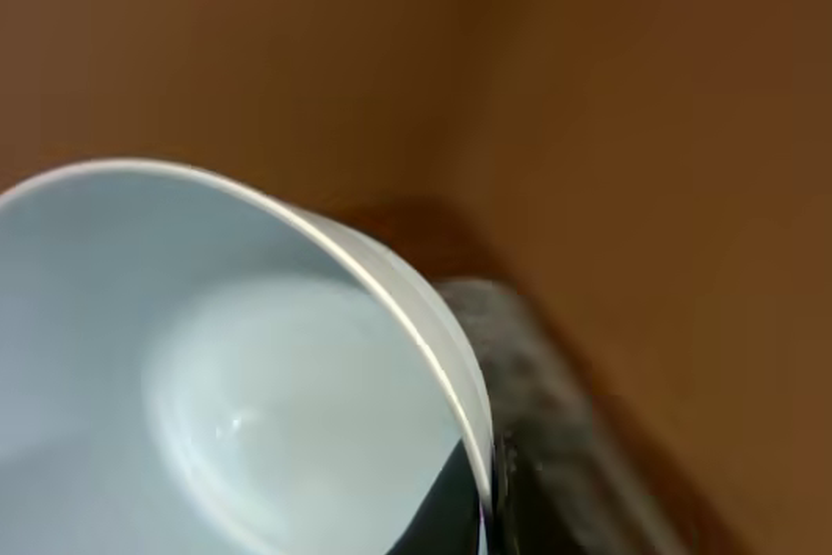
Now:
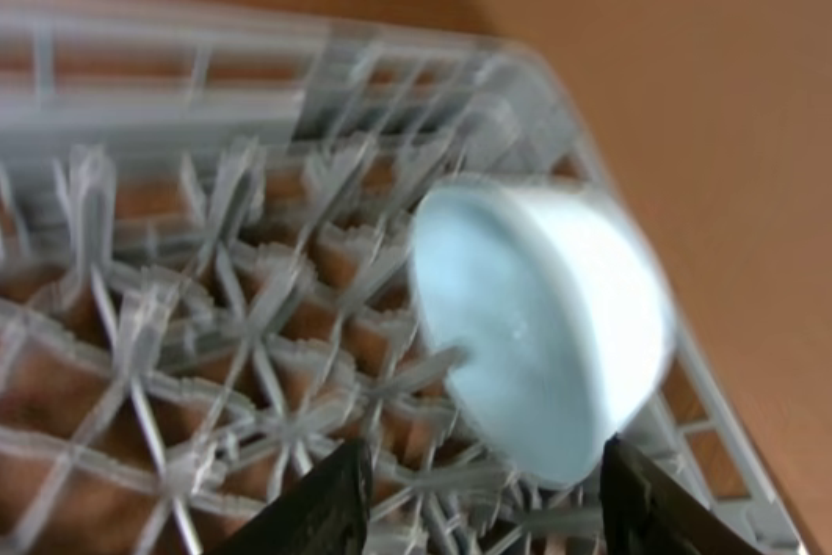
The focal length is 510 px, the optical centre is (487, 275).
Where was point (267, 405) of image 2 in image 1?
out of view
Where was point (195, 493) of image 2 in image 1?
out of view
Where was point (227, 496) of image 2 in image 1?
out of view
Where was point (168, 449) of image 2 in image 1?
out of view
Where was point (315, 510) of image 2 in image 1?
on the gripper
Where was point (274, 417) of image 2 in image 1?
out of view
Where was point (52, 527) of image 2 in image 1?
out of view
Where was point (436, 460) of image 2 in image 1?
out of view
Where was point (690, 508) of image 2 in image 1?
on the gripper
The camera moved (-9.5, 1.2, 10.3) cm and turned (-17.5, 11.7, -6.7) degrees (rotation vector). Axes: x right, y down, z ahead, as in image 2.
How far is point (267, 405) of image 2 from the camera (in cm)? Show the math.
Match in image 1: out of view, so can't triangulate
Estimated depth ≈ 23.9 cm
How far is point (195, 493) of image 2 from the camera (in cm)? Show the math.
Match in image 1: out of view, so can't triangulate
Estimated depth ≈ 20.9 cm
